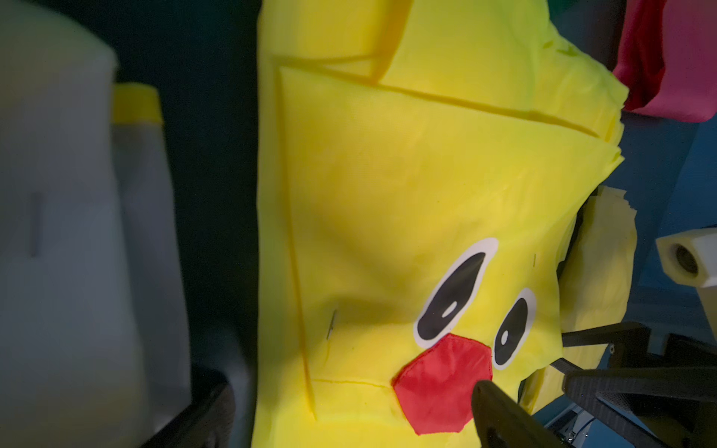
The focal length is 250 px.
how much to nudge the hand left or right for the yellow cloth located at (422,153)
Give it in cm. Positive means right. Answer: +2.4
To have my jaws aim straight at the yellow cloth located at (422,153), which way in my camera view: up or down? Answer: up
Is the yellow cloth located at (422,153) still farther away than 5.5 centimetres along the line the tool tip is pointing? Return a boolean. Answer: False
